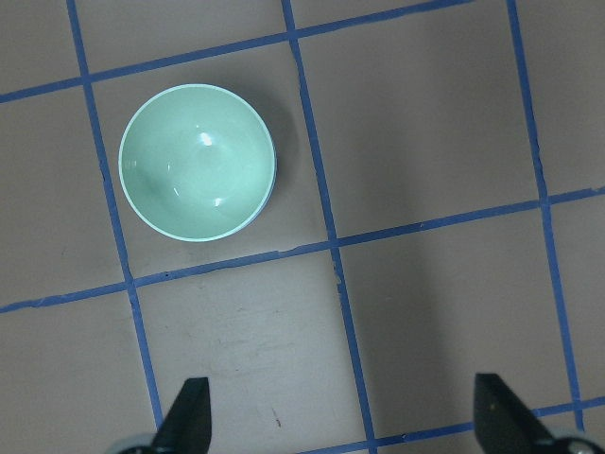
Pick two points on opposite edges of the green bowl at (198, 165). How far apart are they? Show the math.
Physical span ≈ 15.1 cm
Edge pixels: (197, 84), (197, 240)
Span in pixels = 240 − 84 = 156 px
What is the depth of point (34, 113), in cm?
50.3
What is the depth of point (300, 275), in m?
0.503
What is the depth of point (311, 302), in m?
0.504
